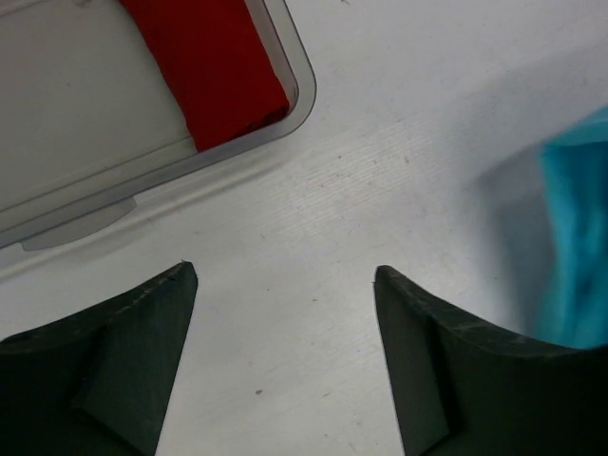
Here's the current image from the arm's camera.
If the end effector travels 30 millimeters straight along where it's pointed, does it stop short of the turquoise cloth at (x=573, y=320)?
yes
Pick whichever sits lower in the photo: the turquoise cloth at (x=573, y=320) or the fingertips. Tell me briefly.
In the photo, the turquoise cloth at (x=573, y=320) appears lower than the fingertips.
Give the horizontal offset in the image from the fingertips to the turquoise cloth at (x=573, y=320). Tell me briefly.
269 millimeters to the right, roughly.
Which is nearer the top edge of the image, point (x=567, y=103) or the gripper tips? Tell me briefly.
Point (x=567, y=103) is nearer the top of the image than the gripper tips.
